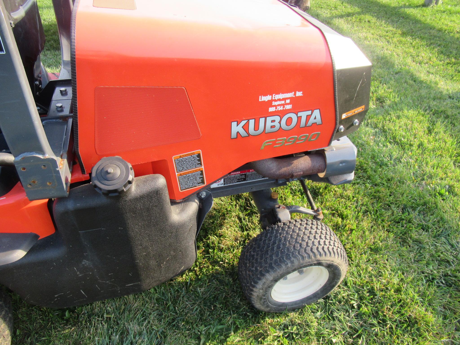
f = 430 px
<question>Which is farther out, the white wheel rim or the black fuel cap?
A. the white wheel rim
B. the black fuel cap</question>
<answer>A. the white wheel rim</answer>
<question>What's the range from the camera to the rusty exhaust pipe?
A. 2.10 metres
B. 1.48 metres</question>
<answer>B. 1.48 metres</answer>
<question>Which one's nearer, the black tire at pixel [293, 261] or the spot at pixel [25, 208]?
A. the black tire at pixel [293, 261]
B. the spot at pixel [25, 208]</question>
<answer>B. the spot at pixel [25, 208]</answer>
<question>Could you check which is nearer to the camera, the spot at pixel [129, 25] or the spot at pixel [197, 279]?
A. the spot at pixel [129, 25]
B. the spot at pixel [197, 279]</question>
<answer>A. the spot at pixel [129, 25]</answer>
<question>Find the distance between the spot at pixel [113, 137] and the camera.
A. 2.26 metres
B. 1.22 metres</question>
<answer>B. 1.22 metres</answer>
<question>What is the distance between the black fuel cap at pixel [112, 175] and the rusty exhaust pipe at pixel [290, 166], measured point to point?
A. 1.10 metres
B. 0.62 metres</question>
<answer>B. 0.62 metres</answer>
<question>Next, the distance between the white wheel rim at pixel [300, 284] and the spot at pixel [129, 25].
A. 1.77 metres
B. 1.10 metres</question>
<answer>B. 1.10 metres</answer>
